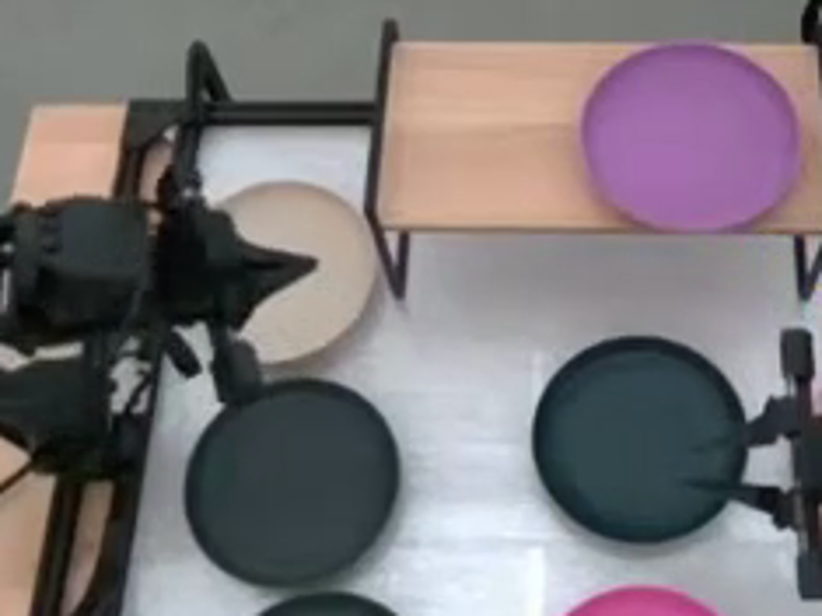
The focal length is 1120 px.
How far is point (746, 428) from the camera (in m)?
0.757
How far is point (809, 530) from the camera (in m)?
0.743
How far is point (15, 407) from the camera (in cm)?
89.7
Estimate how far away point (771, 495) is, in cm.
73.3
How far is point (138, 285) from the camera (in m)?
0.761
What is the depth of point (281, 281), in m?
0.839
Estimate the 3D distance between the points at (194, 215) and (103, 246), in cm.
7.7
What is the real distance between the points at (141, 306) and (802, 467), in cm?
46.1
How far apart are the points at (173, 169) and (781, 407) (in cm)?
46.7
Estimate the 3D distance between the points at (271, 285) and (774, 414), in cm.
38.0
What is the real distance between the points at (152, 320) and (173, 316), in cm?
1.5
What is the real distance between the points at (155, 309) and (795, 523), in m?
0.458
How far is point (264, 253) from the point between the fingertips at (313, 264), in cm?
4.5
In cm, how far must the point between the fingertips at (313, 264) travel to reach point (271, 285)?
4.9
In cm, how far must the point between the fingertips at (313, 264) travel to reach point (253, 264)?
5.0
